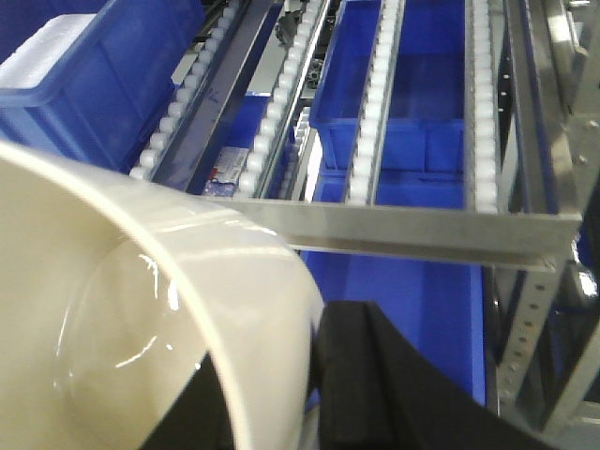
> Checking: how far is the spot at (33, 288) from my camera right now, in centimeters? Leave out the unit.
14.9
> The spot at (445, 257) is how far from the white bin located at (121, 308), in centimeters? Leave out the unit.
43.2
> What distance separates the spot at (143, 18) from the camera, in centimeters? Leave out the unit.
70.5
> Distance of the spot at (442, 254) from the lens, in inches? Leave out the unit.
20.8
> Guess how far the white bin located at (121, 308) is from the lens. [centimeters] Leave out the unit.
16.9
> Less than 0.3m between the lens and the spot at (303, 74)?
no
